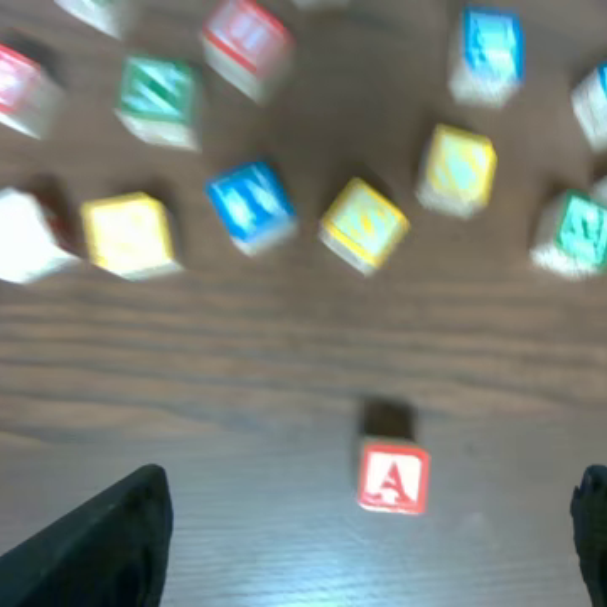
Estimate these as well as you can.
The gap from the gripper tips to the block near x=366, y=225 is around 7.2 inches.
